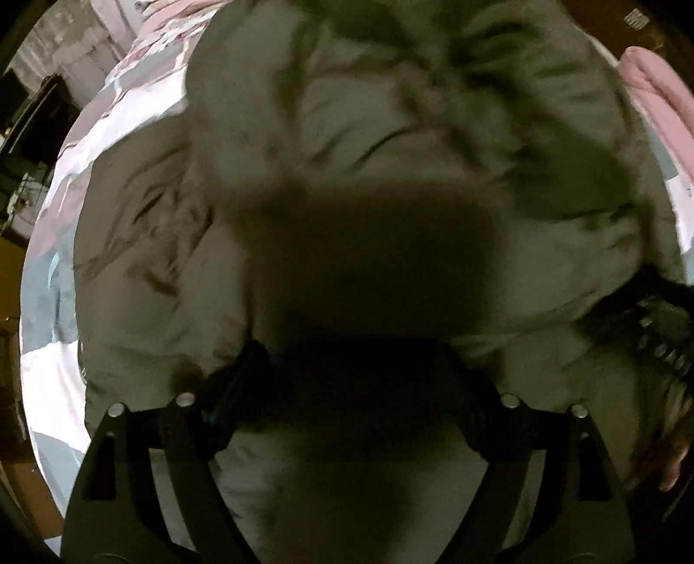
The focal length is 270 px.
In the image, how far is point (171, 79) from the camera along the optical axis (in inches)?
10.10

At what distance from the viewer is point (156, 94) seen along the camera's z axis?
247 millimetres

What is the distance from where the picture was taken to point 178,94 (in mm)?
232
